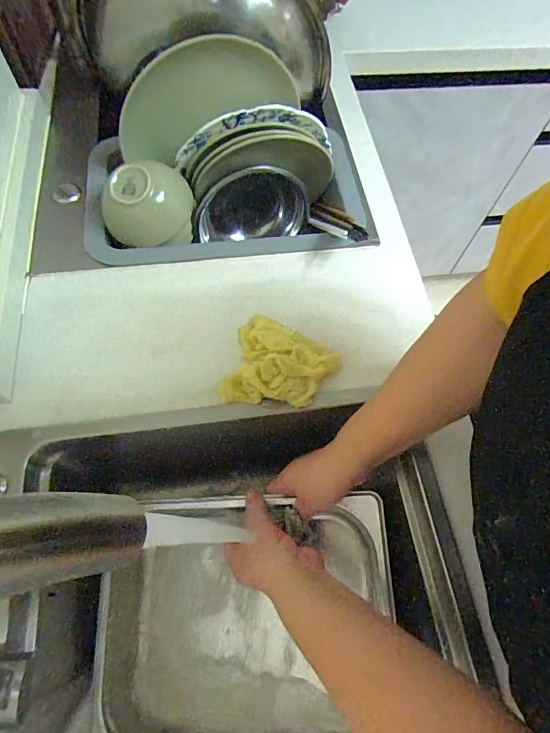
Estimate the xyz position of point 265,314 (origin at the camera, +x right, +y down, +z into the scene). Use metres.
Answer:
(-0.012, -0.063, 0.511)

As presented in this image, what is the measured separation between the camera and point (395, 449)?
411mm

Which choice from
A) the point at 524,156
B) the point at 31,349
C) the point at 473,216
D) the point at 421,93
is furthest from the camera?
the point at 473,216

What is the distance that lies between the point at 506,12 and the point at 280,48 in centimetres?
69.5

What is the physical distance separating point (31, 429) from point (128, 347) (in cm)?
13.0

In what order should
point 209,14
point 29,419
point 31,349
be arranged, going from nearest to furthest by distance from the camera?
point 29,419
point 31,349
point 209,14

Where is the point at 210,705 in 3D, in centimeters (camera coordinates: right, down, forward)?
(-7.1, 37.5, 47.4)

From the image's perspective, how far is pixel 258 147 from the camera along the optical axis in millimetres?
545

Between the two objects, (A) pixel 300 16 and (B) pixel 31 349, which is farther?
(A) pixel 300 16

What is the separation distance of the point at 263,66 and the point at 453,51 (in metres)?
0.482

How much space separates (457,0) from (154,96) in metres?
0.788

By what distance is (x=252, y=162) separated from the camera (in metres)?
0.563

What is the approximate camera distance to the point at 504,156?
1.064 meters

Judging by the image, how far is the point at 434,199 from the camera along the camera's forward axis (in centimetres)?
118.2

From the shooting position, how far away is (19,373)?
0.470 m

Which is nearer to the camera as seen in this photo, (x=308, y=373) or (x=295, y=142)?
(x=308, y=373)

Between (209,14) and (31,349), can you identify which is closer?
(31,349)

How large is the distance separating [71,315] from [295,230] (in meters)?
0.333

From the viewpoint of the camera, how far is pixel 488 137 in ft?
3.316

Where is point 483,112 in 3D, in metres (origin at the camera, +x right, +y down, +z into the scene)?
(0.461, -0.562, 0.944)

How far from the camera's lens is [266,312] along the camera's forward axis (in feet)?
1.687

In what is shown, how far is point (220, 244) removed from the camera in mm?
556

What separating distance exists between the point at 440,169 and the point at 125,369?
0.992 metres
